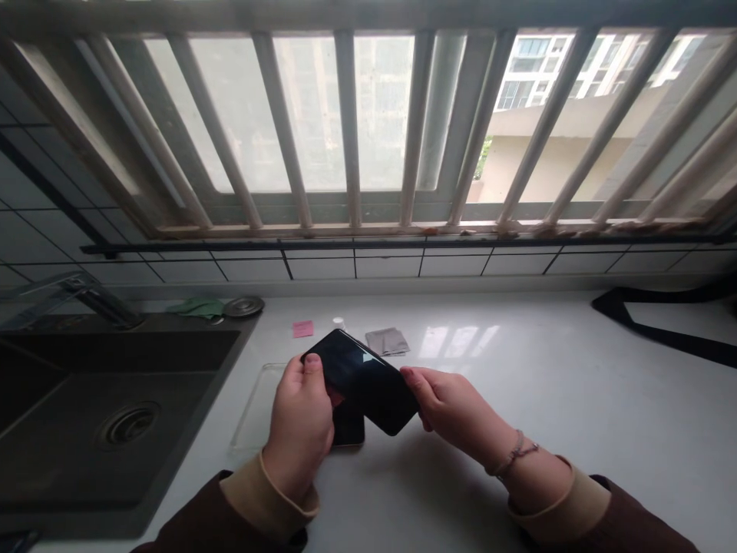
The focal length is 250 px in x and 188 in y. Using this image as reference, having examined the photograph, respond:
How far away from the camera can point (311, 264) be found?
55.9 centimetres

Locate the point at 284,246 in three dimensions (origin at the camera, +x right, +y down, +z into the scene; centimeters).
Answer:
(-17.6, -8.5, 51.5)

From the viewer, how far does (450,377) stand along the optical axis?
29.2 centimetres

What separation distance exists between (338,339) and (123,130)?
60.6 centimetres

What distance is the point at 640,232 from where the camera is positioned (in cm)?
50.9

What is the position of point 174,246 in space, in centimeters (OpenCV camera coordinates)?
(-40.4, -8.2, 51.0)

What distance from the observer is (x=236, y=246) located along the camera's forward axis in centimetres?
51.3

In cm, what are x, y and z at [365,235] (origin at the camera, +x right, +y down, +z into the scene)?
(-0.5, -11.2, 50.4)

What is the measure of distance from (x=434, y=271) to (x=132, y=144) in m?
0.667

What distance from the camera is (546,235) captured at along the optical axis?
0.512m

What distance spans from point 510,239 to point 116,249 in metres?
0.808

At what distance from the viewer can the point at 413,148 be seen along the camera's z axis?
39.5 centimetres

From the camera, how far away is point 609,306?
0.547 metres

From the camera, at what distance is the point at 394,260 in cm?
55.0

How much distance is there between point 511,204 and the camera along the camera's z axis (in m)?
0.473
